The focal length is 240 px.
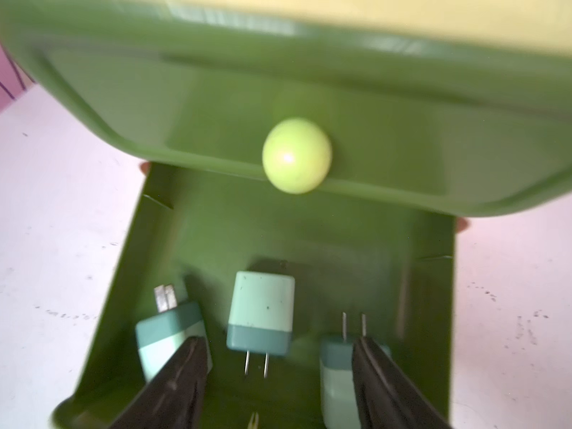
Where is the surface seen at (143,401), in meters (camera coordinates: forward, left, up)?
(0.067, 0.040, -0.049)

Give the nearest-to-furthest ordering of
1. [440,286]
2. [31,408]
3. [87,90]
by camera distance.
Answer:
1. [87,90]
2. [440,286]
3. [31,408]

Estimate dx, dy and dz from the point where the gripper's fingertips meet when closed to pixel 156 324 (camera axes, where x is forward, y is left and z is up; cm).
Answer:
(4.4, 7.5, -0.9)

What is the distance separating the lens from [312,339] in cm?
17.2

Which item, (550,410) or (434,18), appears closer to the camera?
(434,18)

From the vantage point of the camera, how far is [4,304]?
24.3cm

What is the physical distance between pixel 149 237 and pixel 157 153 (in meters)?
0.075

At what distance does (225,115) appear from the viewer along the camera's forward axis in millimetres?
83

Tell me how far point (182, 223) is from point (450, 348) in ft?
0.611

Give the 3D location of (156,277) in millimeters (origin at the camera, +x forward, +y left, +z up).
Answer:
(174, 94, -43)

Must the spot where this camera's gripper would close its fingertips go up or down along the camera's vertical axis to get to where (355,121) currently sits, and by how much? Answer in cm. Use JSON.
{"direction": "up", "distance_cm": 7.8}

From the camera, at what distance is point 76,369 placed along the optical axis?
22.4cm

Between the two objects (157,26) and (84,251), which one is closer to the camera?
(157,26)

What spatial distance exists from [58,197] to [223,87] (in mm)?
332

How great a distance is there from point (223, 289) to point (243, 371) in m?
0.055

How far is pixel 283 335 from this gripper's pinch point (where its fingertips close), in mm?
53

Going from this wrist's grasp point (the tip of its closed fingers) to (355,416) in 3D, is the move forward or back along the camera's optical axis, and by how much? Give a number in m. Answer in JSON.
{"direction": "forward", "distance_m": 0.043}

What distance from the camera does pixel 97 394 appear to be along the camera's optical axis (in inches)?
5.32

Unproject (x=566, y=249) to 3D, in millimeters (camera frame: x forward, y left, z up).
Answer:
(271, -316, -37)

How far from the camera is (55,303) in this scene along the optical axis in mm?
244

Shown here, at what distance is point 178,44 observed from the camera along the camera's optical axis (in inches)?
2.48

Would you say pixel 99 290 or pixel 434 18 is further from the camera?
pixel 99 290

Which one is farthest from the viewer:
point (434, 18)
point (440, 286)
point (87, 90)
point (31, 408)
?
point (31, 408)

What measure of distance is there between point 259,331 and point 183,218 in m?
0.097

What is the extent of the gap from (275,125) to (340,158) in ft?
0.093

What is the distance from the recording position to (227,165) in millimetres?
114

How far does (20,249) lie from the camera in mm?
263
